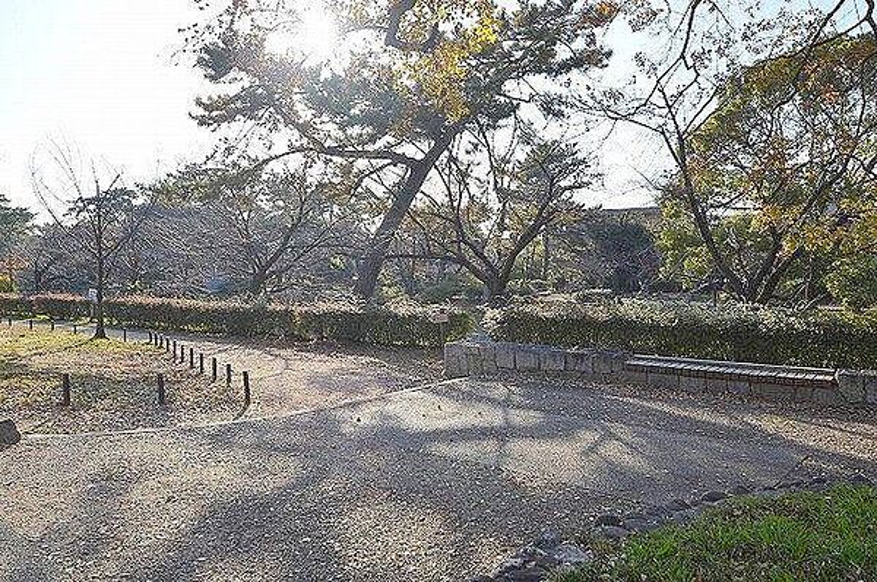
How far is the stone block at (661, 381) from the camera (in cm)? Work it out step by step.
Edges: (647, 379), (679, 382)
True span ≈ 39.1 cm
Span in pixels = sqrt((679 - 647)^2 + (382 - 379)^2) = 32 px
Focal length ≈ 680 px
Distance = focal length * true span / span in pixels = 680 * 39.1 / 32 = 830.9 cm
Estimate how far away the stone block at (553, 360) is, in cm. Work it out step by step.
Edges: (541, 362), (564, 362)
True span ≈ 31.9 cm
Span in pixels = 564 - 541 = 23 px
Distance = focal length * true span / span in pixels = 680 * 31.9 / 23 = 943.1 cm
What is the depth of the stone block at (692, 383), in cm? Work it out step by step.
Edges: (679, 384), (705, 386)
True span ≈ 30.0 cm
Span in pixels = sqrt((705 - 679)^2 + (386 - 384)^2) = 26 px
Distance = focal length * true span / span in pixels = 680 * 30.0 / 26 = 784.6 cm
